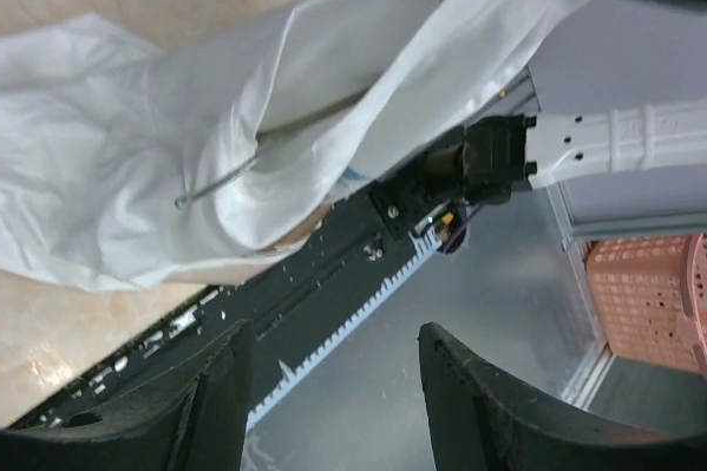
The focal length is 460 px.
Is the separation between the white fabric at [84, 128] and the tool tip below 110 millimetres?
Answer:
No
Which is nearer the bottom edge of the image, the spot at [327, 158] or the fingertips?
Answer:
The fingertips
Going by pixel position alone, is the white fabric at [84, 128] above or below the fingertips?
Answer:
Above
